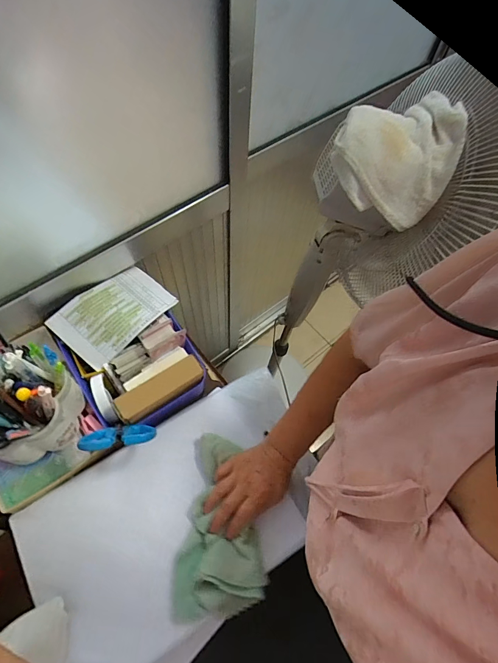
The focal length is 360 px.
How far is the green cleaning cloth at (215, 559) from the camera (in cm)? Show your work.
Edge pixels: (217, 434), (217, 616)
Actual span ≈ 26.7 cm
Span in the image = 616 - 434 = 182 px
Depth = focal length × actual span / span in the image = 360 × 26.7 / 182 = 52.8 cm
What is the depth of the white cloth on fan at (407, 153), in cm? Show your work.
Edge pixels: (409, 107), (409, 229)
Actual span ≈ 17.5 cm
Span in the image = 229 - 107 = 122 px
Depth = focal length × actual span / span in the image = 360 × 17.5 / 122 = 51.6 cm
